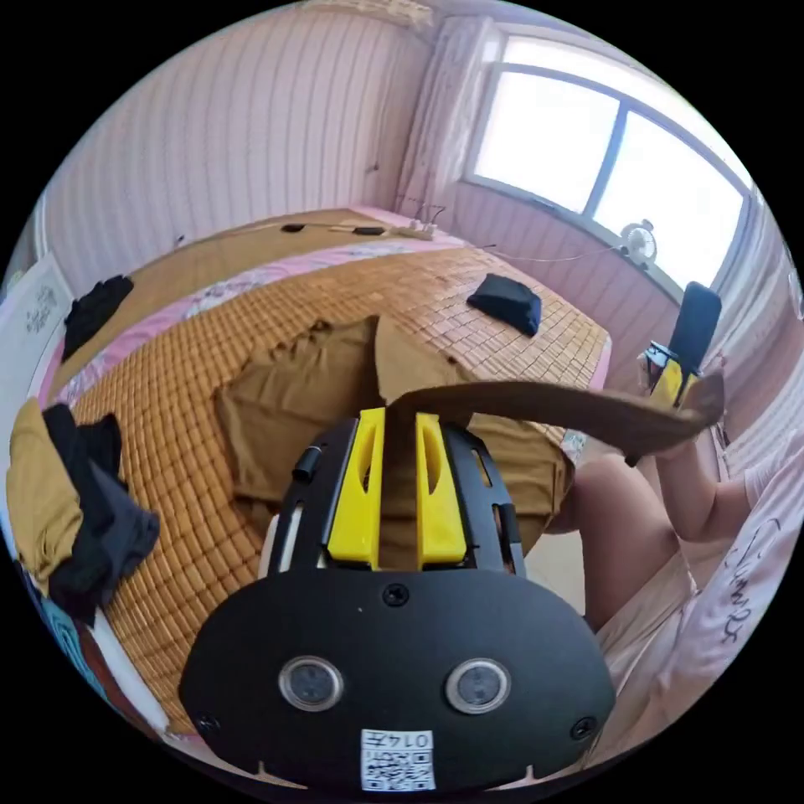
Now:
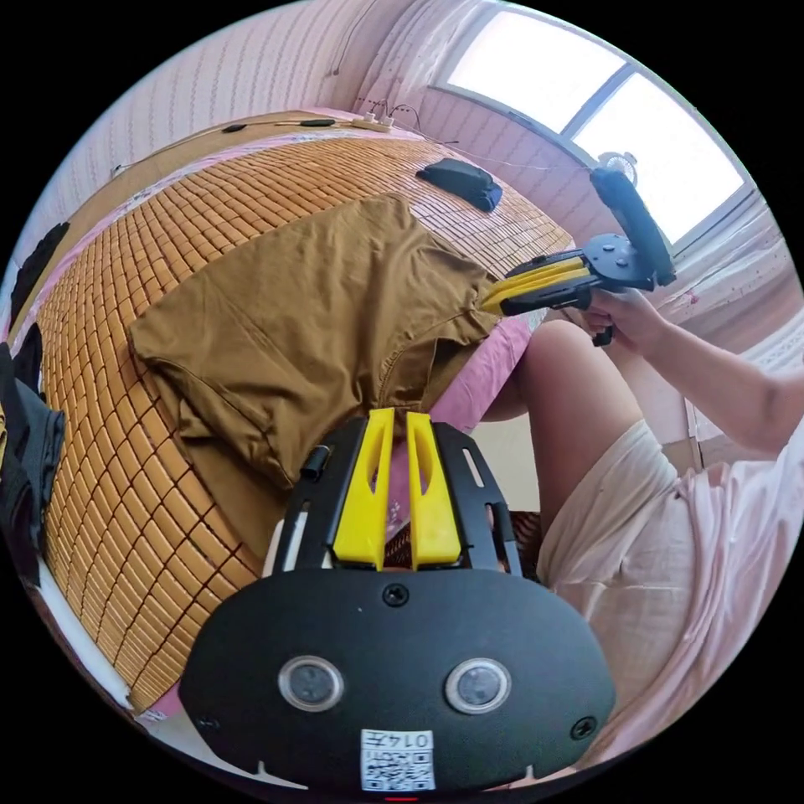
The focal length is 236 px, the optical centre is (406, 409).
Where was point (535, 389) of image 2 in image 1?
[587, 520]
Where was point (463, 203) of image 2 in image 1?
[510, 330]
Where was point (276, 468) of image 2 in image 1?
hidden
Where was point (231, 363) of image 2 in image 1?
hidden
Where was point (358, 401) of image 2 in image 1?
hidden
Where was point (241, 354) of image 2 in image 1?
hidden
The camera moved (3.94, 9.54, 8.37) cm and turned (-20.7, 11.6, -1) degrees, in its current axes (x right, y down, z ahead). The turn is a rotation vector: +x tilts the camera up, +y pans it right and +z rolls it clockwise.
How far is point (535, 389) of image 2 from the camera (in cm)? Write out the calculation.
In image 1: (587, 520)
Lens distortion: too large to triangulate
Estimated depth ≈ 33.4 cm
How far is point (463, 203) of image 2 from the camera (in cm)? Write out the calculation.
In image 1: (510, 330)
Lens distortion: too large to triangulate
Estimated depth ≈ 42.6 cm
